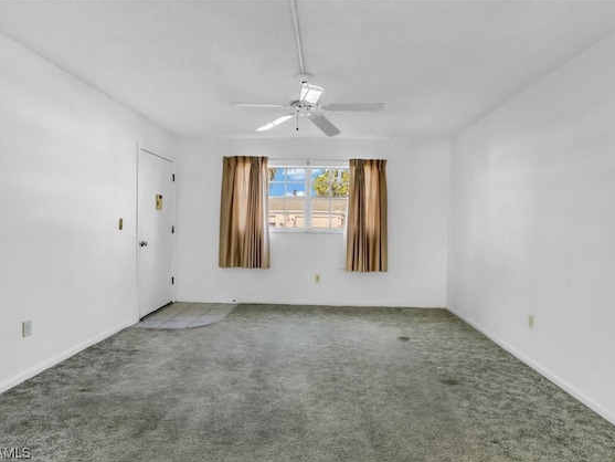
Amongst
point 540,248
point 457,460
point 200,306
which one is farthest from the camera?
point 200,306

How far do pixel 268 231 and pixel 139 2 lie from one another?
357 centimetres

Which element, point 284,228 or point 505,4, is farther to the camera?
point 284,228

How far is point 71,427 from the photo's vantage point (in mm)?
2139

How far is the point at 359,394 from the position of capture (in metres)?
2.61

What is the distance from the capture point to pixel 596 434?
2.14 metres

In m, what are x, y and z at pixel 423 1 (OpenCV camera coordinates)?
(0.62, -1.22, 2.03)

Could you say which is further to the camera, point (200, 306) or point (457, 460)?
point (200, 306)

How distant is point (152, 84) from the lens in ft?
11.0

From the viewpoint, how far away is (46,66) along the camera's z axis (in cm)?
291

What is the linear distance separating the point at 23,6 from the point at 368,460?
3.09 meters

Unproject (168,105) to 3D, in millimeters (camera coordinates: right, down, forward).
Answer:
(-1432, -1291, 3946)

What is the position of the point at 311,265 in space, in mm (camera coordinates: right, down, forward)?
(64, 496, 5465)

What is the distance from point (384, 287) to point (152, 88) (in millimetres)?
3795

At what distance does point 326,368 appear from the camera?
121 inches

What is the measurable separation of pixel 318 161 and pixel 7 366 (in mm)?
4054

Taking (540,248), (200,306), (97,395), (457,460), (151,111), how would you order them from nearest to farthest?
1. (457,460)
2. (97,395)
3. (540,248)
4. (151,111)
5. (200,306)

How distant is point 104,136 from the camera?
3.68m

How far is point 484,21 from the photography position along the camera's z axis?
2237 millimetres

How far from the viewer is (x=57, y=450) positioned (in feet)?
6.32

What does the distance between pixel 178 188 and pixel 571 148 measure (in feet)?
15.2

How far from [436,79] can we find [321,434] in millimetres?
2754

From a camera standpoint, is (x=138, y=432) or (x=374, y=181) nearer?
(x=138, y=432)
